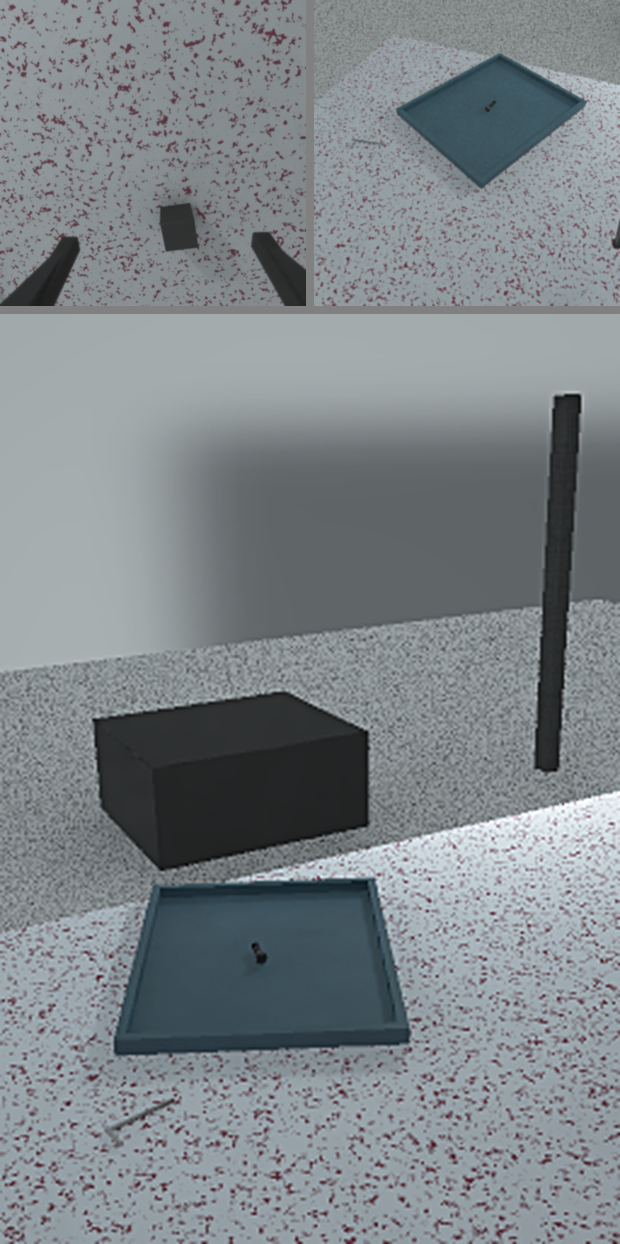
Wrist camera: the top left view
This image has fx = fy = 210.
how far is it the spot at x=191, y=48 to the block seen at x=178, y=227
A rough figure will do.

Around 12cm

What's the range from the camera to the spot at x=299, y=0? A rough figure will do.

Around 13cm

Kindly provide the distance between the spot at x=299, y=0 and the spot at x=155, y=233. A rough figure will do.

Around 19cm

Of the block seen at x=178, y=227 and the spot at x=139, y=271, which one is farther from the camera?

The spot at x=139, y=271

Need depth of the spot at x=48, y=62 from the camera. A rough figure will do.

Around 15cm

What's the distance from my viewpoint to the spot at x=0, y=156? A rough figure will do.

Around 17cm

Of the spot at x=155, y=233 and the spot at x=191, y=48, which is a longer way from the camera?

The spot at x=155, y=233

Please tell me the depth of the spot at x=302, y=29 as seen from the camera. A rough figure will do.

Around 14cm

